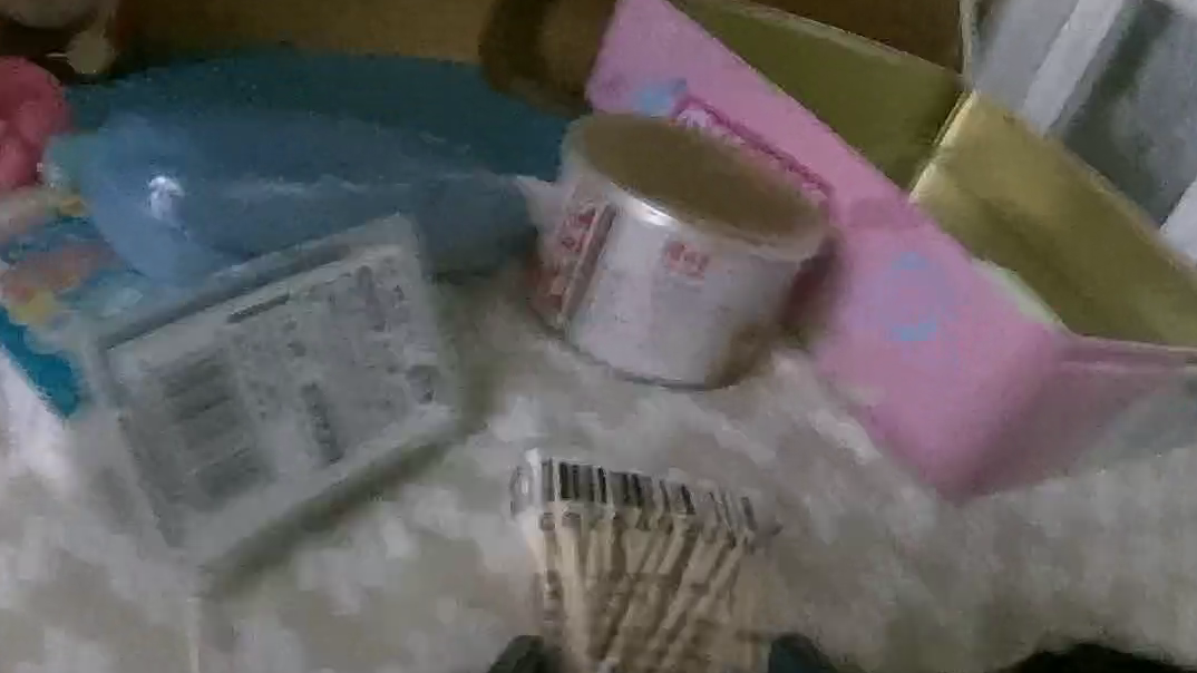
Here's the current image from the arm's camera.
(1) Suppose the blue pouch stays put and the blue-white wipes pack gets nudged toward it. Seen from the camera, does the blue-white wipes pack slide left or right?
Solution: right
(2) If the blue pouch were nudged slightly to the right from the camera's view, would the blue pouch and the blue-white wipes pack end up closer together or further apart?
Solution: further apart
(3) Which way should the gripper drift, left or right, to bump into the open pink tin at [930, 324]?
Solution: right
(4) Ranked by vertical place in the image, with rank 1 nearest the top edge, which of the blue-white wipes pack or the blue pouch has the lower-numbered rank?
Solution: the blue pouch
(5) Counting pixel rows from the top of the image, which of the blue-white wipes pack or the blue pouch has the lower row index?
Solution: the blue pouch
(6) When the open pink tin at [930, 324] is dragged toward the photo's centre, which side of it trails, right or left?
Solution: right
